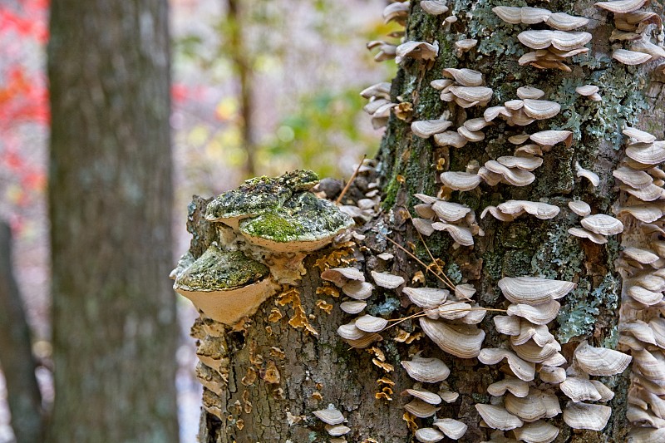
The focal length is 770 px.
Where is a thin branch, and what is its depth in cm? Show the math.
Location: (351, 180)
Opposite edges: (336, 204), (366, 155)
Size in the image = sqrt((366 - 336)^2 + (204 - 155)^2) = 57 px
True size: about 4.5 cm
Depth = focal length * true size / size in the image = 770 * 4.5 / 57 = 60.8 cm
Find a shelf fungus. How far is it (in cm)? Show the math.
Location: (225, 284)
Opposite edges: (175, 279), (275, 289)
Size in the image = sqrt((275 - 175)^2 + (289 - 279)^2) = 100 px
True size: about 6.4 cm
Depth = focal length * true size / size in the image = 770 * 6.4 / 100 = 49.3 cm
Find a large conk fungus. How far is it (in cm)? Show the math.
Location: (258, 238)
Opposite edges: (194, 303), (317, 182)
Size in the image = sqrt((317 - 194)^2 + (303 - 182)^2) = 173 px
True size: about 11.0 cm
Depth = focal length * true size / size in the image = 770 * 11.0 / 173 = 49.0 cm
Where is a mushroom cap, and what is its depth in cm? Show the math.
Location: (258, 196)
Opposite edges: (205, 215), (317, 174)
Size in the image = sqrt((317 - 205)^2 + (215 - 174)^2) = 119 px
True size: about 7.5 cm
Depth = focal length * true size / size in the image = 770 * 7.5 / 119 = 48.5 cm
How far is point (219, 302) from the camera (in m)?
0.491
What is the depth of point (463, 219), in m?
0.505
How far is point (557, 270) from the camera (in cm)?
49.3
